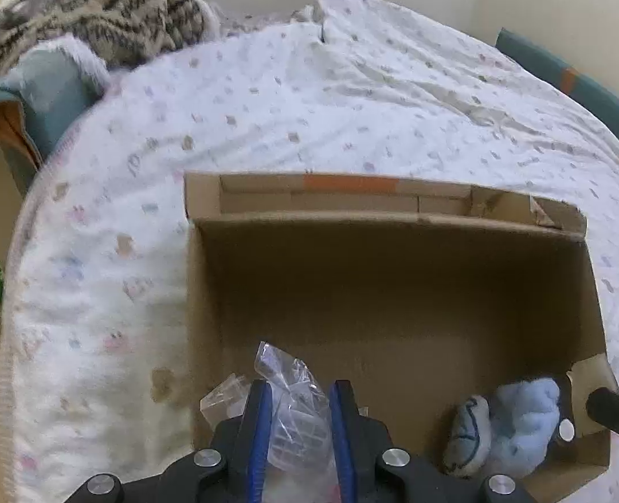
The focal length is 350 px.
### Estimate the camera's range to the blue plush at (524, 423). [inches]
7.3

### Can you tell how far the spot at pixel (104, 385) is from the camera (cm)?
23.2

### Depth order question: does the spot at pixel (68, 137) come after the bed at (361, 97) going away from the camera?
no

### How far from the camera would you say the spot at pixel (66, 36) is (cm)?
36.7

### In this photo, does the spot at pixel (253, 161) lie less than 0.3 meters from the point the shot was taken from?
no

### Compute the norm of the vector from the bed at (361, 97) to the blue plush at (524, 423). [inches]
25.8

